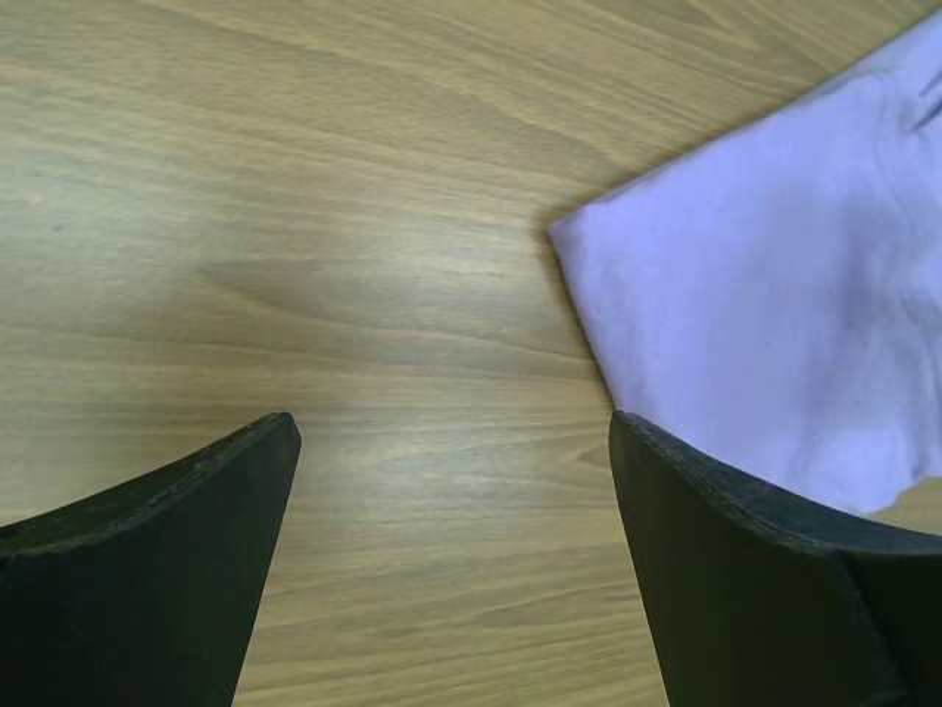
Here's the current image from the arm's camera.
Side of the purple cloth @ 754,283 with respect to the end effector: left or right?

Right

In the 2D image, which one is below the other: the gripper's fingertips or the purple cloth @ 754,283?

The gripper's fingertips

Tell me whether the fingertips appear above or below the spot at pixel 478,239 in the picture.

Below

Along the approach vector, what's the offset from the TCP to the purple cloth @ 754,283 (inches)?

6 in

